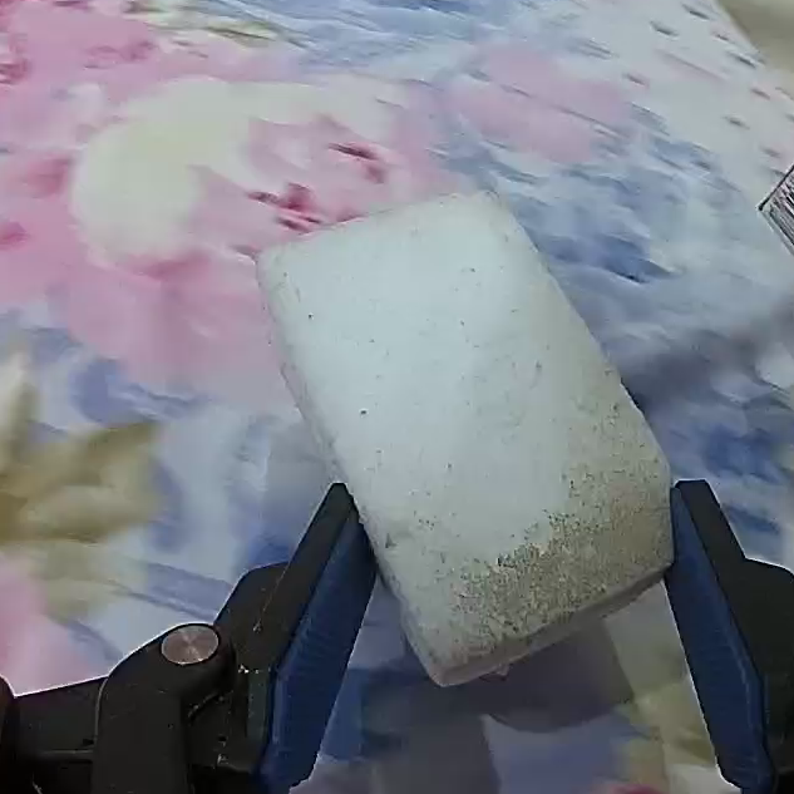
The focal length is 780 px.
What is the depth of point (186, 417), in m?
0.158
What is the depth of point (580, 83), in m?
0.289
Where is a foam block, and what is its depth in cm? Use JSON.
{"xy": [503, 473], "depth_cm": 11.1}
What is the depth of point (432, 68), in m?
0.272
